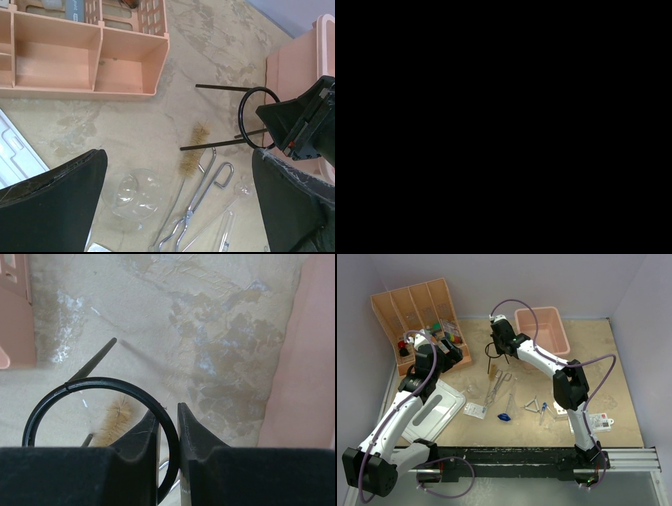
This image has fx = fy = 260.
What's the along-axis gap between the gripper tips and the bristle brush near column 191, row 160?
Approx. 13.6 centimeters
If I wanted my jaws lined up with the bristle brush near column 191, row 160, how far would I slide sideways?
Right 0.8 centimeters
